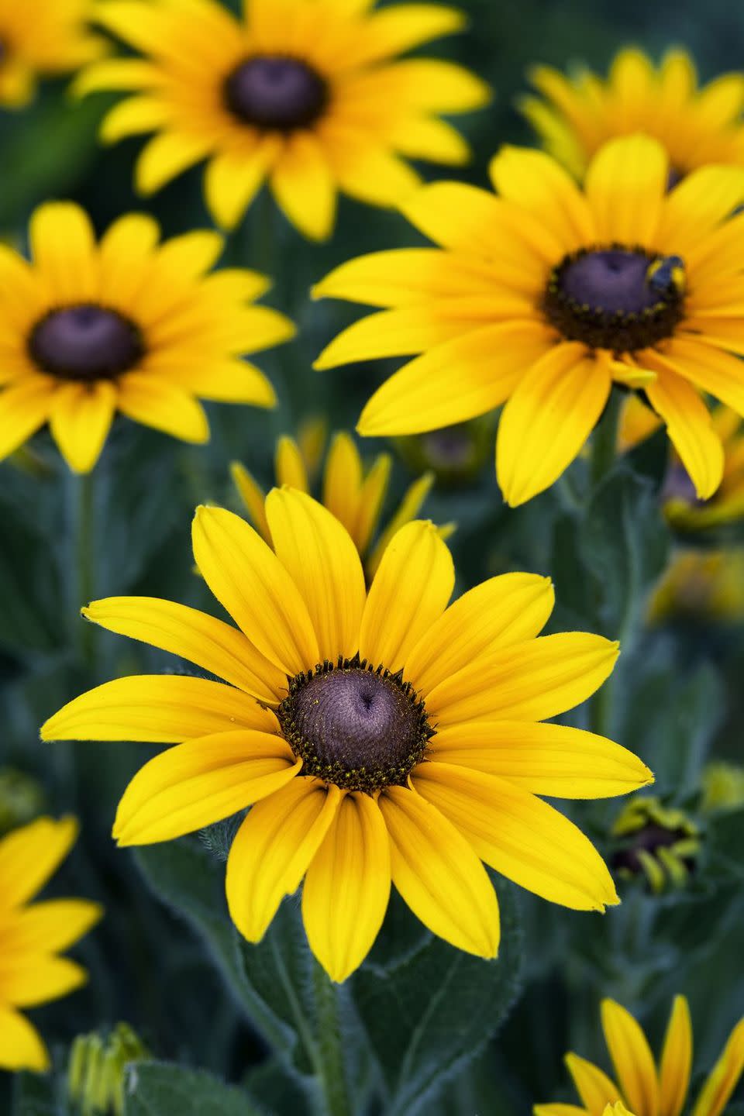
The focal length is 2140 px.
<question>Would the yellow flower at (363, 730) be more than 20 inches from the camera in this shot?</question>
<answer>No</answer>
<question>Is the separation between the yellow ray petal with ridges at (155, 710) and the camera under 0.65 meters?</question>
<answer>Yes</answer>
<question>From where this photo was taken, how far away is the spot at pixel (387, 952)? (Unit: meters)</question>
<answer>Roughly 0.299 meters</answer>
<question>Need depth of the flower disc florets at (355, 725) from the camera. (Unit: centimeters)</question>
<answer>Roughly 27.5 centimeters</answer>
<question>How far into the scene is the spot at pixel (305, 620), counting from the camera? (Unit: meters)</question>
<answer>Roughly 0.284 meters</answer>
